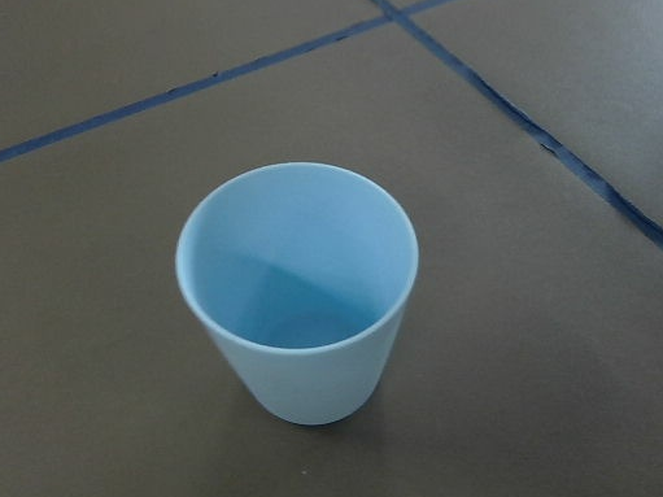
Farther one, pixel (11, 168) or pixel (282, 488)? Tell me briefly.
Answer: Pixel (11, 168), I'd say.
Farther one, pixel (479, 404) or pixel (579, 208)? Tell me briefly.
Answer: Pixel (579, 208), I'd say.
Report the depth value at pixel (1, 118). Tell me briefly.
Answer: The camera is 34.9 cm from pixel (1, 118).
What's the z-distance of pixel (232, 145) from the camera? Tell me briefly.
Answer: 33.7 cm, roughly.
